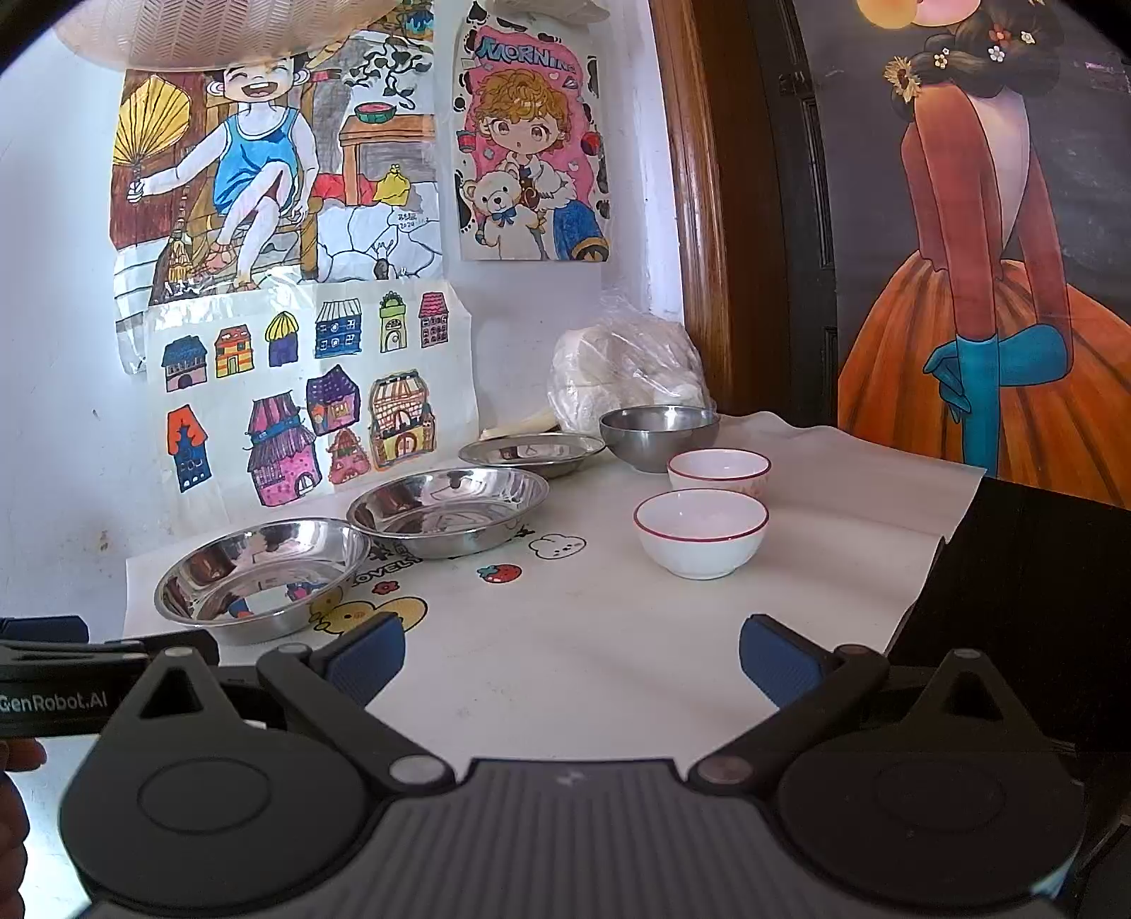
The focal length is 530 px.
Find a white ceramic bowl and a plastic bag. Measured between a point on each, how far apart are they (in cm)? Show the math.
White ceramic bowl: pixel (716, 541), depth: about 29.2 cm
Plastic bag: pixel (634, 358), depth: about 60.0 cm
Gap in the image plane: about 18.3 cm
Depth gap = 60.0 - 29.2 = 30.8 cm
Distance = sqrt(gap in the image plane^2 + depth gap^2) = sqrt(18.3^2 + 30.8^2) = 35.8 cm
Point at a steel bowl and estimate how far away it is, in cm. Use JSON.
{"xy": [253, 585], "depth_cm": 32.2}
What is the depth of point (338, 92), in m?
0.405
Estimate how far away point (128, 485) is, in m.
0.367
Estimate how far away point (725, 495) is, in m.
0.361
